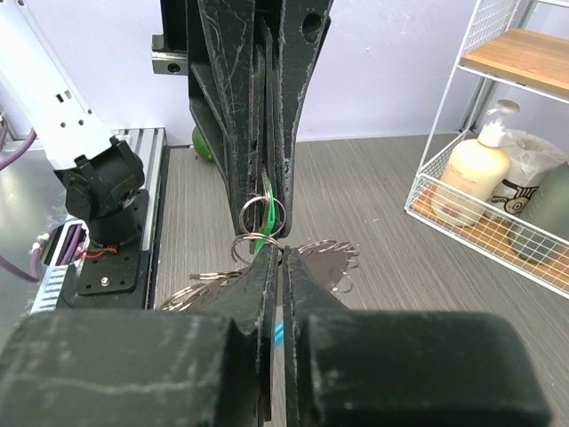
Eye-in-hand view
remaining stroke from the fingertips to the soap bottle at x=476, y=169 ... 26.8 centimetres
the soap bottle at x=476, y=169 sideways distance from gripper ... right 26.3 centimetres
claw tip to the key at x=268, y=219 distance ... 2.0 centimetres
